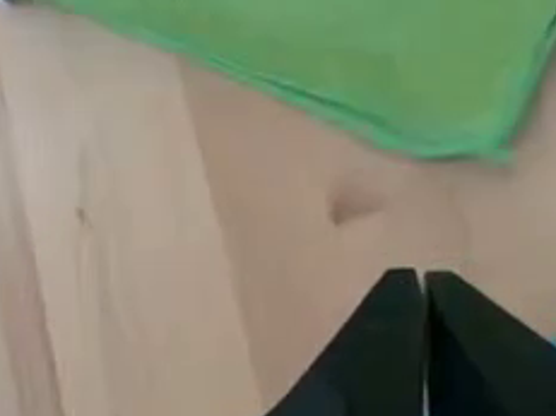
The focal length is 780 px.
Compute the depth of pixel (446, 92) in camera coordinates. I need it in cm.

27.9

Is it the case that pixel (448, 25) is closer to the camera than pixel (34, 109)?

Yep

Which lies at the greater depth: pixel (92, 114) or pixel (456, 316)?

pixel (92, 114)

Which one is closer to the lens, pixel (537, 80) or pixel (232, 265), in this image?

pixel (537, 80)

